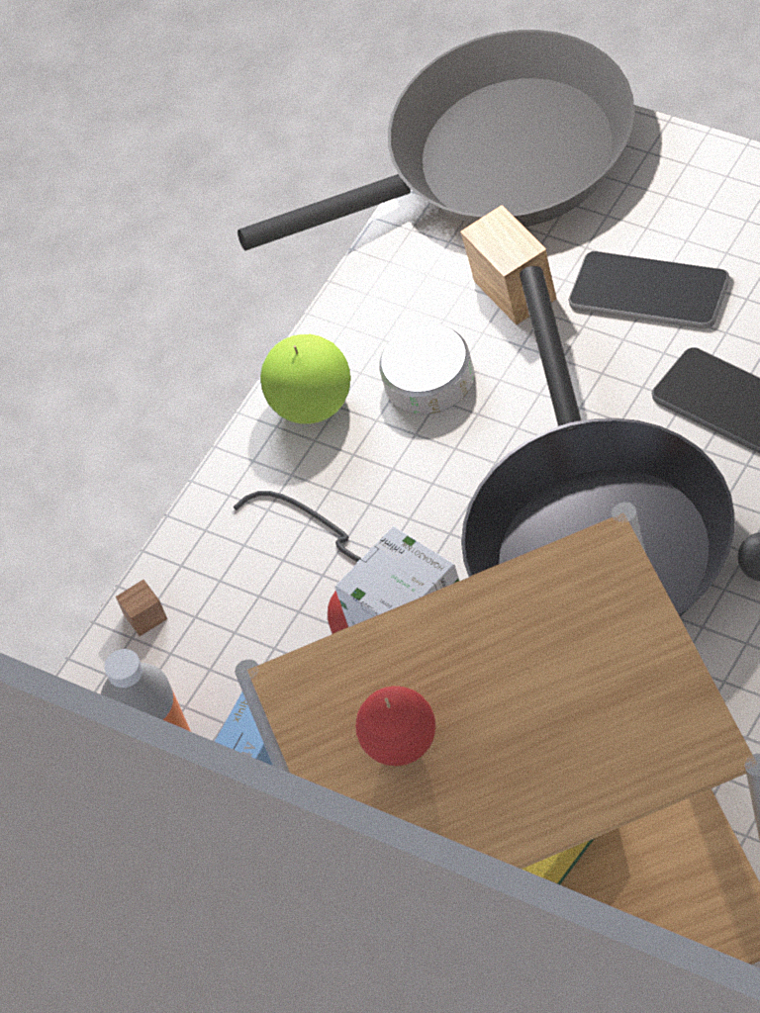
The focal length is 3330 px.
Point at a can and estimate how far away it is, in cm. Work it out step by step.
Location: (427, 369)
Edge pixels: (382, 381), (470, 356)
Size in the image = √((470 - 382)² + (381 - 356)²) = 91 px
Real size ≈ 8.4 cm
Distance = focal length × real size / size in the image = 3330 × 8.4 / 91 = 307.4 cm
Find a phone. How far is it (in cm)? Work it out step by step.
Location: (649, 289)
Edge pixels: (575, 279), (723, 300)
Size in the image = √((723 - 575)² + (300 - 279)²) = 149 px
Real size ≈ 14.3 cm
Distance = focal length × real size / size in the image = 3330 × 14.3 / 149 = 319.6 cm
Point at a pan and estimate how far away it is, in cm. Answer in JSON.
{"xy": [598, 477], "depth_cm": 297.8}
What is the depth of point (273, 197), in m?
4.341
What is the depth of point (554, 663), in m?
2.533
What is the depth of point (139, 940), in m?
2.598
